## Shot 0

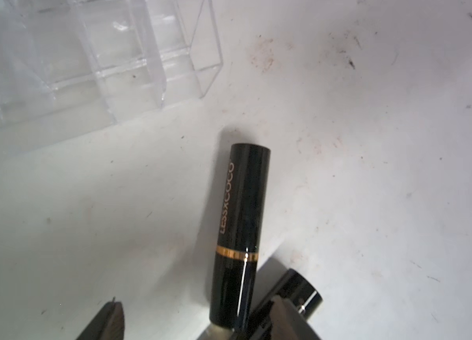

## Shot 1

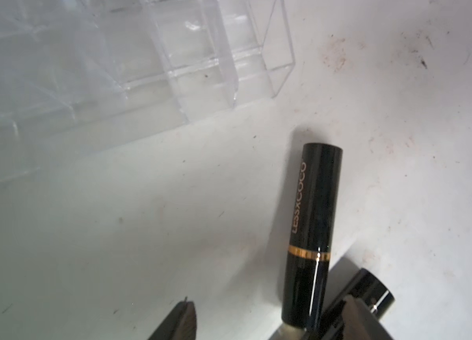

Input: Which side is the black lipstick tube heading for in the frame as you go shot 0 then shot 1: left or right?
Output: right
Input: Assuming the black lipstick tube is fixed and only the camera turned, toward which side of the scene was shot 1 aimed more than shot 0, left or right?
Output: left
